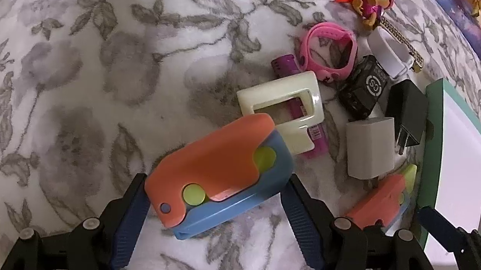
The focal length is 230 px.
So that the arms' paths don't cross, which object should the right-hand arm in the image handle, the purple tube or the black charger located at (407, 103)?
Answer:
the black charger
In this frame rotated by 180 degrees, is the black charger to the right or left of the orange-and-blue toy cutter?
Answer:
left
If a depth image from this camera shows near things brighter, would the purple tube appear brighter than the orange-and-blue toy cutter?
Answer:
no
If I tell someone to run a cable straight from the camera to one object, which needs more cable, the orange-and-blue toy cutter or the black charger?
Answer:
the black charger
